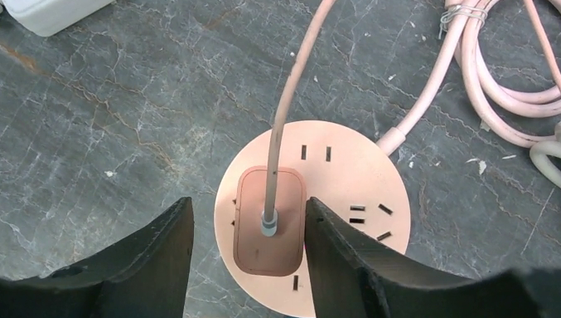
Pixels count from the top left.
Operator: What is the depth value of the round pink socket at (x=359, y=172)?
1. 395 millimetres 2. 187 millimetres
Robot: 2. 187 millimetres
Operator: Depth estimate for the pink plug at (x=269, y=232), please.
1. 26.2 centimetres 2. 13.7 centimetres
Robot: 2. 13.7 centimetres
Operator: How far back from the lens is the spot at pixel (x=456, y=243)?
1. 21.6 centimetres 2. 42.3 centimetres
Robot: 1. 21.6 centimetres
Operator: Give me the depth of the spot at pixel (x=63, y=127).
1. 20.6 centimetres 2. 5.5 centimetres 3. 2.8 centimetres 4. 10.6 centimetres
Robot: 1. 20.6 centimetres
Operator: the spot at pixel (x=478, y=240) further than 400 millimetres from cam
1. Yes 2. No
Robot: 2. No
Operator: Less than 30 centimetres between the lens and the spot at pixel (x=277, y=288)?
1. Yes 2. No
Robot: 1. Yes
